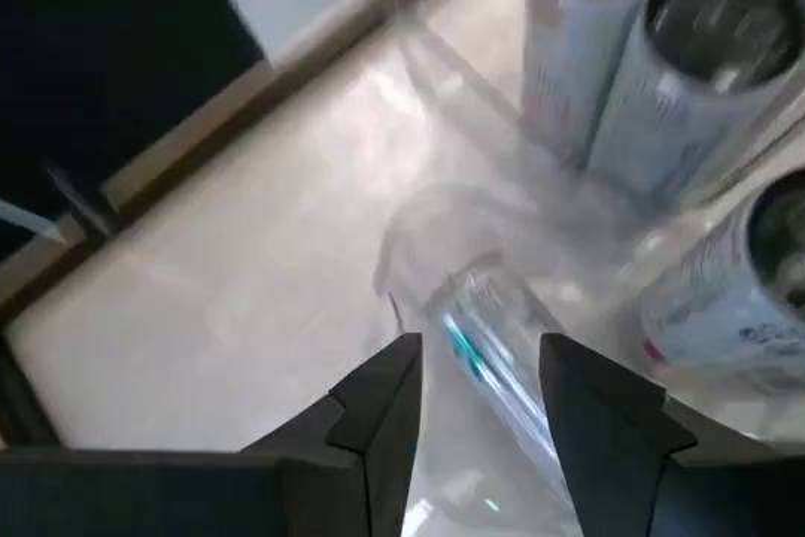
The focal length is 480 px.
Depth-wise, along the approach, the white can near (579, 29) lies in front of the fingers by 0.123m.
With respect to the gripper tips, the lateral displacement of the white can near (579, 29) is 0.045m right.
